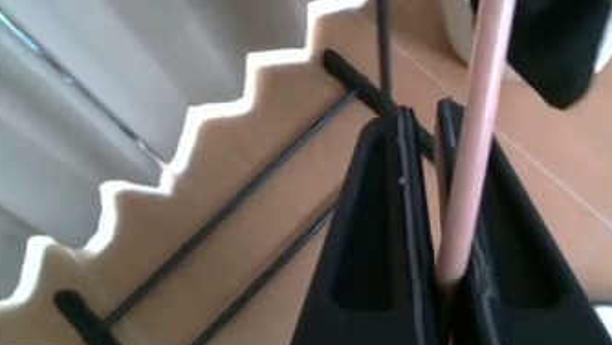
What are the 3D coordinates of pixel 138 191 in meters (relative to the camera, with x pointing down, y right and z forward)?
(0.040, -0.359, 1.354)

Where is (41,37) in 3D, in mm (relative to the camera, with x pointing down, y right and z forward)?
(-184, -356, 852)

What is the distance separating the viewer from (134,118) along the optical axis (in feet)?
3.71

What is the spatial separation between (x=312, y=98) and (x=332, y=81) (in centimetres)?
6.1

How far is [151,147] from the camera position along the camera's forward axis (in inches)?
48.38

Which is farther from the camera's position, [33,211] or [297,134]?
[297,134]

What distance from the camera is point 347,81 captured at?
135.2 centimetres

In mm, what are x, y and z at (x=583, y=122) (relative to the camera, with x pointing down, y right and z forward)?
(-112, 613, 1256)

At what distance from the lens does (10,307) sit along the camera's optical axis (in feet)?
4.29

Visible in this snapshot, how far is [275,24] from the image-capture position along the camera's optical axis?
1291 millimetres

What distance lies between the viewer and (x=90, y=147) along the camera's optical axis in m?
1.13

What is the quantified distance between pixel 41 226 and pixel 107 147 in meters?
0.19

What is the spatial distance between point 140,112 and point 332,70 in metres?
0.45

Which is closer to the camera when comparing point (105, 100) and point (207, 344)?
point (105, 100)

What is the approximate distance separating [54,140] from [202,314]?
43.9 centimetres

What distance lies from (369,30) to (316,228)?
494 mm

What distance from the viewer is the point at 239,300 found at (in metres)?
1.23

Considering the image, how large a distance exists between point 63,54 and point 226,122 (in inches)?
20.30

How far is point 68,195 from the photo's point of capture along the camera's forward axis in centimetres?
119.1

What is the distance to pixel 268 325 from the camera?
1215 mm
